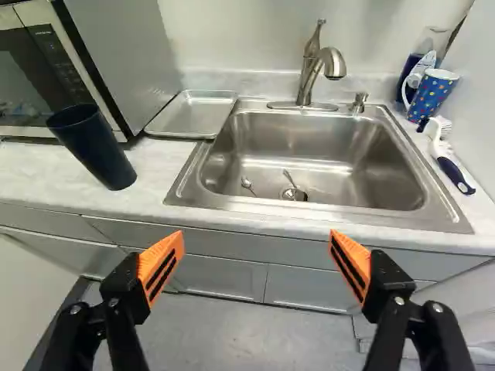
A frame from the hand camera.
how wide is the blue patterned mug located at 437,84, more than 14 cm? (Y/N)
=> N
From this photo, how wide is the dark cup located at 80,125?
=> I'd estimate 8 cm.
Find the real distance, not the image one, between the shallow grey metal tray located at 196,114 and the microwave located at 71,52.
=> Somewhere around 35 cm.
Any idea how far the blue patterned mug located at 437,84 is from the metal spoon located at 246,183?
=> Around 65 cm.
